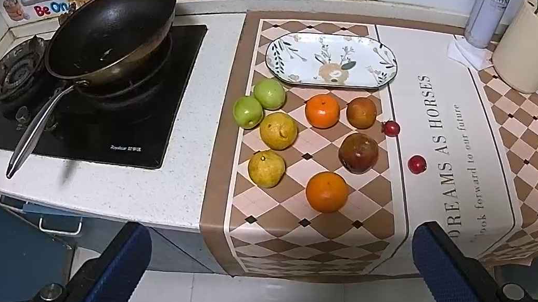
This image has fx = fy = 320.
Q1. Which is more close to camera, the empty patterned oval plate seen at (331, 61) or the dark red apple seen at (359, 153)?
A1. the dark red apple

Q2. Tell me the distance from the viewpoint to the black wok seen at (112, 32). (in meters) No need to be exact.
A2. 0.66 meters

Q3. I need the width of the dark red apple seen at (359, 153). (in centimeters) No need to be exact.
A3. 7 centimeters

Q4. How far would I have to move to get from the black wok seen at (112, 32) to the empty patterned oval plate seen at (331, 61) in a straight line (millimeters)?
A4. 519 millimeters

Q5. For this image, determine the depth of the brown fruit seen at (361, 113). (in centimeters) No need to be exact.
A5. 55 centimeters

